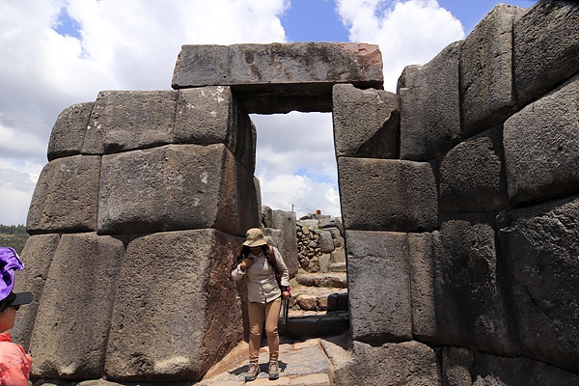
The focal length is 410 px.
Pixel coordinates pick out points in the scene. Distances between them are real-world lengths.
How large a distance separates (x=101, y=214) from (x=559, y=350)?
394 cm

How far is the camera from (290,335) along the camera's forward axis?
500cm

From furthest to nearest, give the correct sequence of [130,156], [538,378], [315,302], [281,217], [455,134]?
[281,217], [315,302], [130,156], [455,134], [538,378]

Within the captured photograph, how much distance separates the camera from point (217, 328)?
392cm

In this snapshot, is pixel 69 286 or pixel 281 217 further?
pixel 281 217

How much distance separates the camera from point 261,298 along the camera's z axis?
3555 millimetres

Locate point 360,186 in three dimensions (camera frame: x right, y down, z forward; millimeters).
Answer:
(687, -61, 3971)

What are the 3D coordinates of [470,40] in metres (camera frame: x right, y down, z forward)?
(1.48, -1.25, 3.36)

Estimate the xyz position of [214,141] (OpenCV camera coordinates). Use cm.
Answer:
(-75, -52, 410)

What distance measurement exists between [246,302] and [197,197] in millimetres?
1555

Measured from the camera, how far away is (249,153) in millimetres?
5074

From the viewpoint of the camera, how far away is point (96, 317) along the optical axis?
3.89 meters

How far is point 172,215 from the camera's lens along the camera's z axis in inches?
154

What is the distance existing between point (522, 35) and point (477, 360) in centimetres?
246

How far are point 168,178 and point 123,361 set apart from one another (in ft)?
5.62

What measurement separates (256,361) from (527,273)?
222 cm

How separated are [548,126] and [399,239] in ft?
5.78

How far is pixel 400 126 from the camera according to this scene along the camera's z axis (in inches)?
165

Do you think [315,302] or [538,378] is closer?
[538,378]

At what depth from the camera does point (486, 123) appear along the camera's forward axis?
3148 millimetres

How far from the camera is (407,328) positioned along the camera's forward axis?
3777 millimetres

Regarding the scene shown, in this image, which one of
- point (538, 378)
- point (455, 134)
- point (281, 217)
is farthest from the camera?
point (281, 217)
